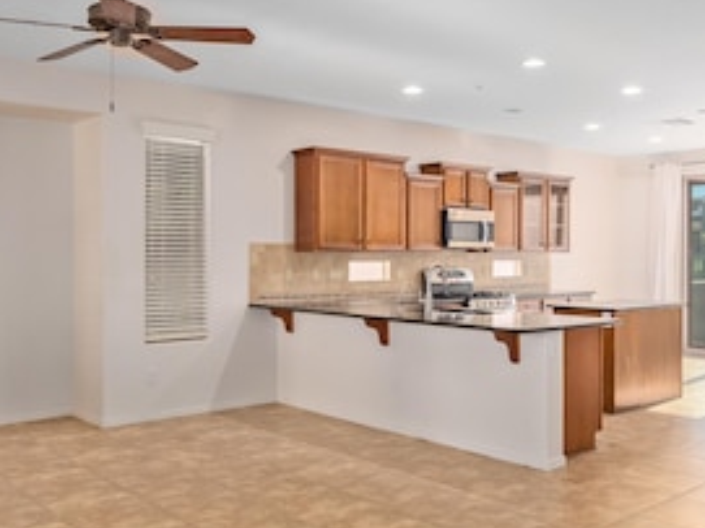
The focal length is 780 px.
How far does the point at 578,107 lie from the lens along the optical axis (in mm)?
7075

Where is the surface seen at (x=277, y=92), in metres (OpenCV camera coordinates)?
(-0.63, -1.45, 6.47)

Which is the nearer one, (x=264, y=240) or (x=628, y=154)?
(x=264, y=240)

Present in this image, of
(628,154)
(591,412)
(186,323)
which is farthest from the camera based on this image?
(628,154)

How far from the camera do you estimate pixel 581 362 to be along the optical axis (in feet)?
16.8

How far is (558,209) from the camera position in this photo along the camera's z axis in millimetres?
9554

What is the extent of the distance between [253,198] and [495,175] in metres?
3.27

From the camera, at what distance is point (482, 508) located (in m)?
4.02

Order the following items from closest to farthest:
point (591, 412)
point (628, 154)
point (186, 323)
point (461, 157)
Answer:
point (591, 412), point (186, 323), point (461, 157), point (628, 154)

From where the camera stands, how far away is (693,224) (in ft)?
33.1

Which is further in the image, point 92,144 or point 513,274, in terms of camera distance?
point 513,274

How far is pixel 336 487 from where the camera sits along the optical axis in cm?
439

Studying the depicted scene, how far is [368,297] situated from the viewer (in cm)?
763

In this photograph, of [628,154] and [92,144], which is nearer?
[92,144]

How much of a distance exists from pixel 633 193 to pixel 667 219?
74cm

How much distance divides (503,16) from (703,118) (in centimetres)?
405

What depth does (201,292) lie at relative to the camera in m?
6.37

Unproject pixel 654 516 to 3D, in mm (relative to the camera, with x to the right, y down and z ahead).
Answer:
(1498, 1249, 3889)

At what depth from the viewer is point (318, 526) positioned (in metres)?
3.76

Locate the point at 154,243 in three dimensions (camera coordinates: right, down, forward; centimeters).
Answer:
(-156, -17, 611)

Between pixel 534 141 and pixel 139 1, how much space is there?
6139 mm

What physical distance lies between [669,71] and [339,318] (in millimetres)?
3102

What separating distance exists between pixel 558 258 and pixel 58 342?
20.2ft
